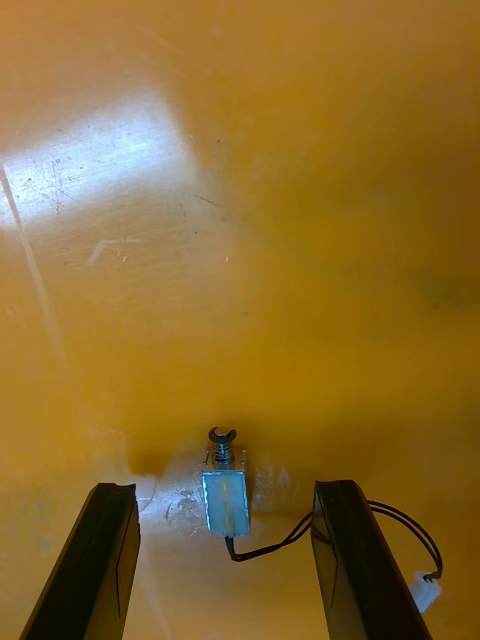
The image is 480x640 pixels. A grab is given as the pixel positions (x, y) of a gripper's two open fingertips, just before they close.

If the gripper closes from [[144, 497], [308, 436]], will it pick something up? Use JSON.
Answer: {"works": true}

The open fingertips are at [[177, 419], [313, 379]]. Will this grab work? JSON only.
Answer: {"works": false, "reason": "slips"}

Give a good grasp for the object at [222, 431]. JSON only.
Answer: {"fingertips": [[174, 511], [298, 474]]}

